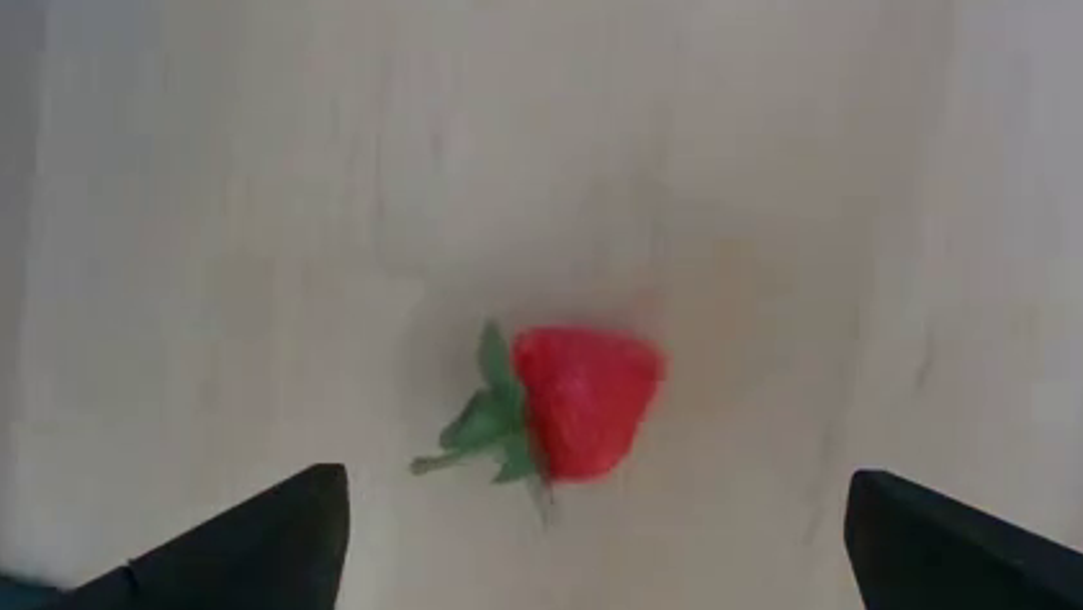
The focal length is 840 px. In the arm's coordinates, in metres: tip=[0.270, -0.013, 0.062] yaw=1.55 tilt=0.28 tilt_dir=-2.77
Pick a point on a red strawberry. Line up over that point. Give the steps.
Red strawberry: pixel (574, 405)
Where the gripper would land: (600, 428)
Error right in the picture ≈ -0.005 m
Error up in the picture ≈ 0.005 m
Picture right, in the arm's axes = (cos(yaw), sin(yaw)) = (cos(1.55), sin(1.55)) = (0.021, 1.000)
Picture up, in the arm's axes = (-sin(yaw), cos(yaw)) = (-1.000, 0.021)
Move = error right × picture right + error up × picture up = -0.005 × (0.021, 1.000) + 0.005 × (-1.000, 0.021) = (-0.005, -0.005) m
Goal = tip + move = (0.270, -0.013) + (-0.005, -0.005) = (0.265, -0.018) m
Length of the move = √((-0.005)² + (-0.005)²) = 0.007 m
Lined up to begin with (within 0.02 m)? 0.007 < 0.02, so yes
